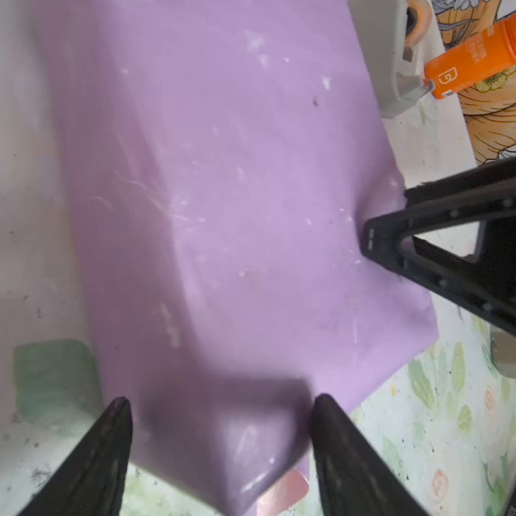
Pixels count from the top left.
would 200 millimetres of forward travel leave the gripper short of the grey tape dispenser located at (385, 56)
=> Yes
For the next grasp on the grey tape dispenser located at (385, 56), shift left or shift right?
=> Confirmed: right.
Quick one: in the hand's frame, is the grey tape dispenser located at (385, 56) up or down from the tool line, and how far in millimetres?
=> Go 91 millimetres up.
